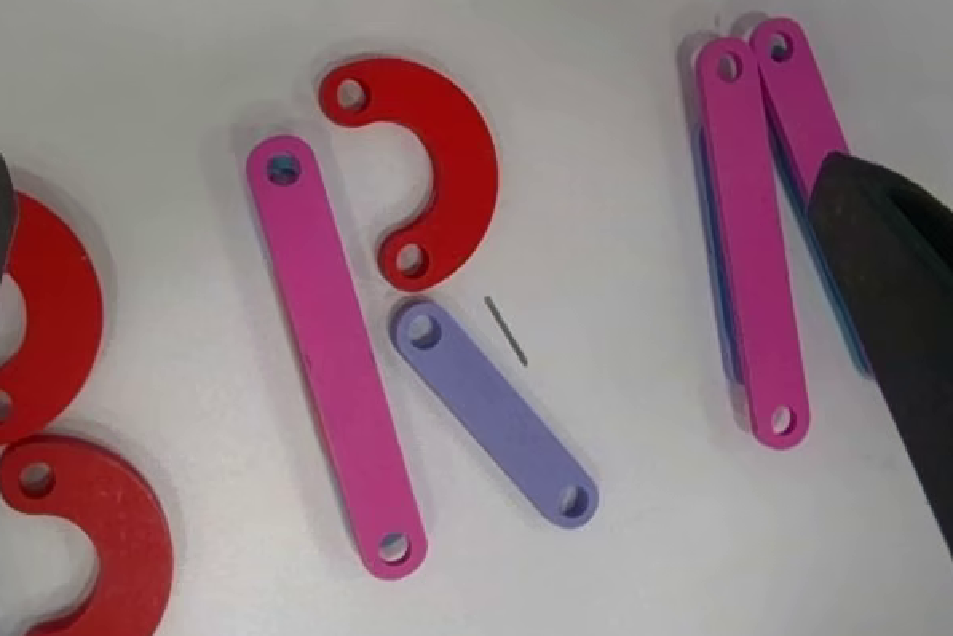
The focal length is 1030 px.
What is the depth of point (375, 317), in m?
0.304
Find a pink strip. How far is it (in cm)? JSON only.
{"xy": [296, 216], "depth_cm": 28.7}
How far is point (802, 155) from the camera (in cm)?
32.4
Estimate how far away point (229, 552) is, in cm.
29.4
